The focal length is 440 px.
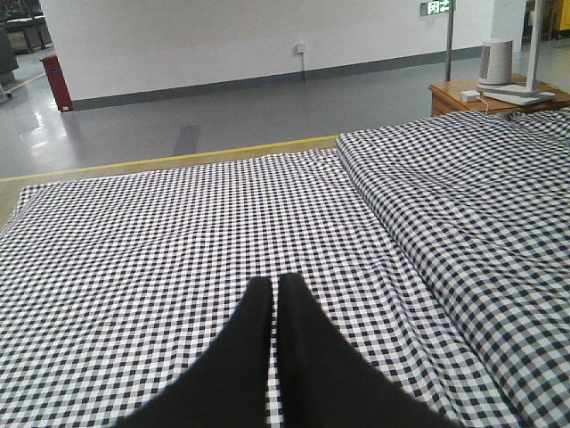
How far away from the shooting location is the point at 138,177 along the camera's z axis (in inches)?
56.71

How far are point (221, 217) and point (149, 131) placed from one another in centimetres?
280.4

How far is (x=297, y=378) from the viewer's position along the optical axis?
7.3cm

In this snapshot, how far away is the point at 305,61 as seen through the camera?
180.83 inches

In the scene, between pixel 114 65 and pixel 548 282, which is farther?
pixel 114 65

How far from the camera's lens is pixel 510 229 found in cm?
78.7

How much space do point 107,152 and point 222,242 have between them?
8.604 feet

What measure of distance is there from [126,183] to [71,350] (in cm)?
72.6

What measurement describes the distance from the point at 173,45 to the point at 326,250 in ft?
13.224

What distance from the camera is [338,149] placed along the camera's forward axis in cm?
136.5

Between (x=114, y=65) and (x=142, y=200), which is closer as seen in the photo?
(x=142, y=200)

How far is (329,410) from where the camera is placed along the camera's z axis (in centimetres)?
6.1

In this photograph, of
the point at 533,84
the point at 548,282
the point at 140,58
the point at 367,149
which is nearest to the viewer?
the point at 548,282

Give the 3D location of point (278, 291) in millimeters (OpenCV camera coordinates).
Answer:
(1, 23, 105)

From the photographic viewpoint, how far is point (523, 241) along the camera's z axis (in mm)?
753

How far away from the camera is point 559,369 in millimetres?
521

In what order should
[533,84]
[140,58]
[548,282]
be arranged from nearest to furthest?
[548,282], [533,84], [140,58]

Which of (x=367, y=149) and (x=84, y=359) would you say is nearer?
(x=84, y=359)

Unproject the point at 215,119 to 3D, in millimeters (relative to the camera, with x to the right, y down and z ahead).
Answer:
(-496, -648, 3764)

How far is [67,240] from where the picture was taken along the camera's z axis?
1112 millimetres

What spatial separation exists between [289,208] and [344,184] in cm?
18.7

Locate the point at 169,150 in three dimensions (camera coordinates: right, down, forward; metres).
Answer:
(-0.760, -0.332, 3.212)

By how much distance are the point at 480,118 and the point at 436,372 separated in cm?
90.3
